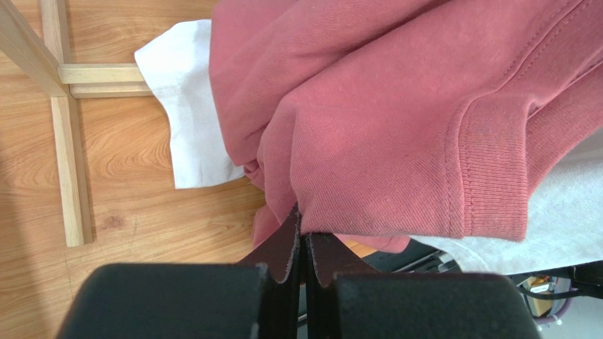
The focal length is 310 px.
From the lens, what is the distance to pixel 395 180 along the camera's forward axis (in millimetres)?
112

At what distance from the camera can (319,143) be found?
0.13 metres

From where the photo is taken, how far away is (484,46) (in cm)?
12.4

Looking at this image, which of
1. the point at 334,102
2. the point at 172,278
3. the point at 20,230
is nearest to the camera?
the point at 172,278

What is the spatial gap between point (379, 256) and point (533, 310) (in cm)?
27.5

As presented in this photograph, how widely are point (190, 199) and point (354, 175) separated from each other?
22.3 cm

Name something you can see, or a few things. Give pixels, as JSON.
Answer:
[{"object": "pink fabric", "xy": [397, 120]}]

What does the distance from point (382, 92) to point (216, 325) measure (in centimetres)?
12.6

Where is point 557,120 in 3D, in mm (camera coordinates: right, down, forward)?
(96, -20, 115)

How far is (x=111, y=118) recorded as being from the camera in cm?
28.3

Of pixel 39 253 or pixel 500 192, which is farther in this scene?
pixel 39 253

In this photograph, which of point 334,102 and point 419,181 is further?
point 334,102

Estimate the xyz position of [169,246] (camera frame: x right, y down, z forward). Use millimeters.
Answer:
(-127, 69, 284)

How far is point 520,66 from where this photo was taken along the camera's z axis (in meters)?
0.12

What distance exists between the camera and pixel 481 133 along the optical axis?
10.8 cm

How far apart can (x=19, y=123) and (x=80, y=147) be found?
0.05 m

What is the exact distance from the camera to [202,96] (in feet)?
0.93

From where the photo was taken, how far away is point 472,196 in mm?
103
